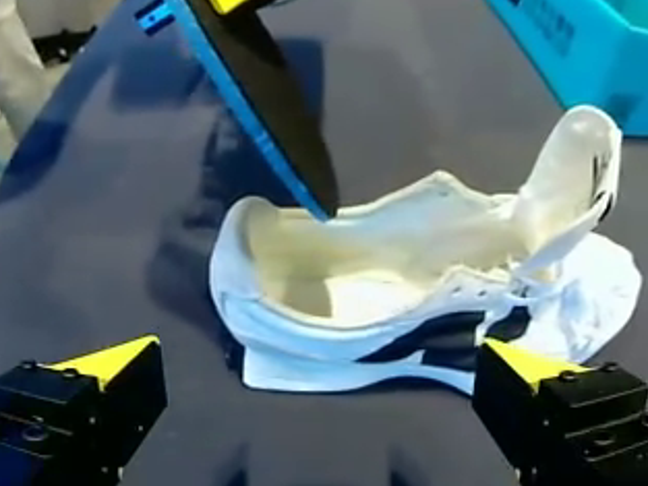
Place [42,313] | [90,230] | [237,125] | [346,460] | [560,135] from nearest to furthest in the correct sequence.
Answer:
[560,135]
[346,460]
[42,313]
[90,230]
[237,125]

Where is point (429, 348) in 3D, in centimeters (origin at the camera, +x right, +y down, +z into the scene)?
(5.8, 5.9, 23.1)

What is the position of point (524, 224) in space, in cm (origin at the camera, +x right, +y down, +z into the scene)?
(11.0, -0.8, 22.2)

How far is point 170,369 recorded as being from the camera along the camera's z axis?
0.28 metres

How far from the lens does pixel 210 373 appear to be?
0.900ft

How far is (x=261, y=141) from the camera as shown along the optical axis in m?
0.13

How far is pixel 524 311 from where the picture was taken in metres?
0.23

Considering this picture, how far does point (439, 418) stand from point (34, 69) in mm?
1364

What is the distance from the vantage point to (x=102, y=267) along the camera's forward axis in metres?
0.32

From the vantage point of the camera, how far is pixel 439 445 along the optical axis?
9.67 inches

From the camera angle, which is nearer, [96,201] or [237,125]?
[96,201]

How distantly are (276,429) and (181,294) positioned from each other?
4.77 inches

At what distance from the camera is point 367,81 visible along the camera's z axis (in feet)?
1.51

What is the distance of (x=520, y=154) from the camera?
39.4cm

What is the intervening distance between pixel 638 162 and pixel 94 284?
552 millimetres

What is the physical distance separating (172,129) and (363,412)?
1.067ft

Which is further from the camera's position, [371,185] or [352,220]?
[371,185]

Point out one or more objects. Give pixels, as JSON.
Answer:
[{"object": "insole", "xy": [232, 32]}]
